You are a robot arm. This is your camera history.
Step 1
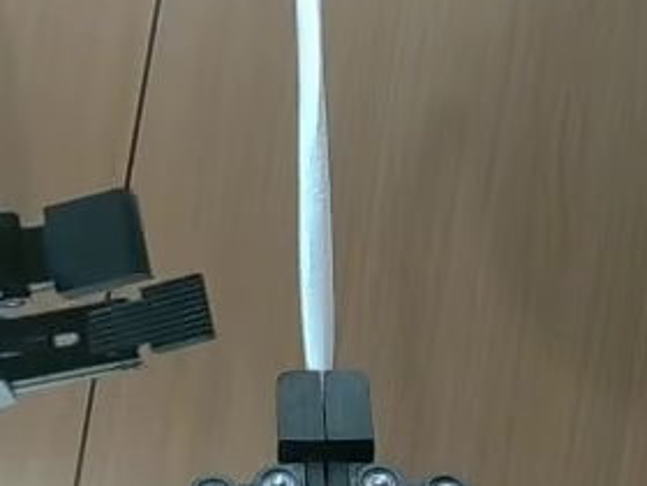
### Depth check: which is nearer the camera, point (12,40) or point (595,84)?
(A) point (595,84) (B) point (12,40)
A

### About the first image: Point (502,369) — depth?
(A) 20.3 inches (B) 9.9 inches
A

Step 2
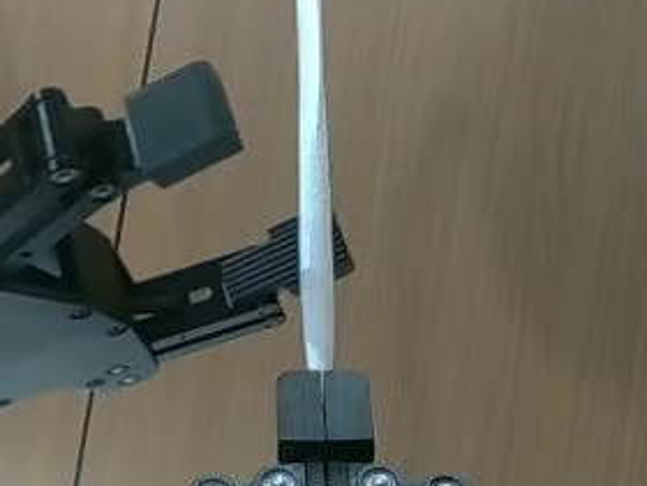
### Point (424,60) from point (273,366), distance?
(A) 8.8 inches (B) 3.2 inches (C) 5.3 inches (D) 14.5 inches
A

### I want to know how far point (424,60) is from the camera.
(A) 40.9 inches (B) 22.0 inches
B

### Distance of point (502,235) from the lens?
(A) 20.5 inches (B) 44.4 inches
A

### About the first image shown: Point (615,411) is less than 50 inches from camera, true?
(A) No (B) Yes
B

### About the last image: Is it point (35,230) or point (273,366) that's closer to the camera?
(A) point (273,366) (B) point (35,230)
B

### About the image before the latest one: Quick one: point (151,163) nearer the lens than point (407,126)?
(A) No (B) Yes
A

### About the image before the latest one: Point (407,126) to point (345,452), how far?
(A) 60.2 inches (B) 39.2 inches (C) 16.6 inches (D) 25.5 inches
C

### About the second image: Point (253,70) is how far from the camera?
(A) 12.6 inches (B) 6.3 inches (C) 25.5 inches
C

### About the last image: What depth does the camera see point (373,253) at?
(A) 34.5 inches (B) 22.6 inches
B

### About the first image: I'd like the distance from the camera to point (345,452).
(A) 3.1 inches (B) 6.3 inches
B

